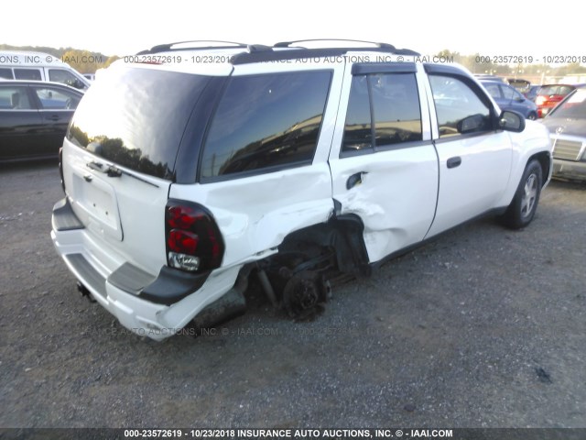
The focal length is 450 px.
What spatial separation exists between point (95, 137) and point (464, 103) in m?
2.98

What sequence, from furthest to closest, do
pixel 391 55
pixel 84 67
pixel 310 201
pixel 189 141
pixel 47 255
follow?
pixel 84 67
pixel 47 255
pixel 391 55
pixel 310 201
pixel 189 141

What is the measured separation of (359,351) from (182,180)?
1.56m

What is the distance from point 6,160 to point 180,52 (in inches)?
239

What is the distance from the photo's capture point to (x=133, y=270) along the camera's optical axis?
101 inches

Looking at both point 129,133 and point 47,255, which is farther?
point 47,255

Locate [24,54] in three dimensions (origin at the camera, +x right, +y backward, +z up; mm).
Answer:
(-7371, -12242, 4533)

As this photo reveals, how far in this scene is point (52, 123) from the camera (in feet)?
25.8

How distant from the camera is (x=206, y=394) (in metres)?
2.52

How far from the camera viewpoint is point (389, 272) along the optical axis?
3.90m

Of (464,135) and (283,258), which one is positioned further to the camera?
(464,135)

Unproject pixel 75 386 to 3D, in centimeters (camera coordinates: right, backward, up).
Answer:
(-125, -256, -95)

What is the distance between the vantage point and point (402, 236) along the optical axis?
11.3 ft

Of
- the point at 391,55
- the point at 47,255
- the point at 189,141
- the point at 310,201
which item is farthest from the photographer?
the point at 47,255

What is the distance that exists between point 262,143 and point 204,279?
0.81m

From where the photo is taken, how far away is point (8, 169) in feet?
25.9

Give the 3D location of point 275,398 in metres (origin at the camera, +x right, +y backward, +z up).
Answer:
(-0.10, -2.50, -1.00)

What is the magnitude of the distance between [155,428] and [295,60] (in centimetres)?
220

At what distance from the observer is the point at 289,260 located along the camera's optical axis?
304cm

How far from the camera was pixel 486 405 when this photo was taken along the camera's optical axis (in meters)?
2.43

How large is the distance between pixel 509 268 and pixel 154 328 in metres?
3.13

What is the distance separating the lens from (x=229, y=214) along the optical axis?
237 cm

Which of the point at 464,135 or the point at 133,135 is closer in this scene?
the point at 133,135
